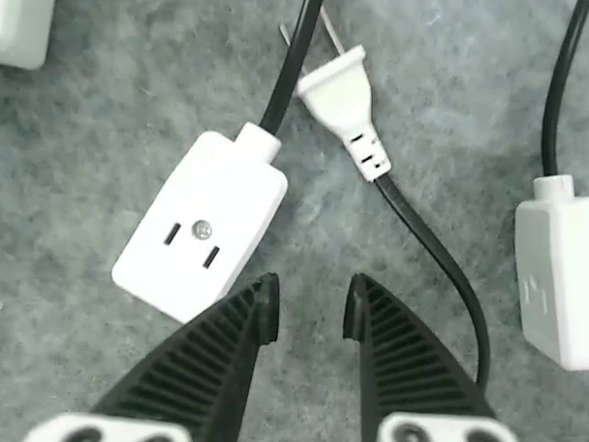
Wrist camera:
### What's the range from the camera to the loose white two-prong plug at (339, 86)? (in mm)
128 millimetres from the camera.

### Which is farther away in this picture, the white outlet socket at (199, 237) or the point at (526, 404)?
Probably the point at (526, 404).

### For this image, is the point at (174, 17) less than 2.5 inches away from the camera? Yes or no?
no

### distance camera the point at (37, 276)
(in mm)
Approximately 136 millimetres.

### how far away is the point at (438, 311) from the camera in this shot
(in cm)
The camera is 14.9 centimetres from the point at (438, 311).

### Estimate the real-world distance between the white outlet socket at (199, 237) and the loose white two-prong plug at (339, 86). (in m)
Roughly 0.060 metres.

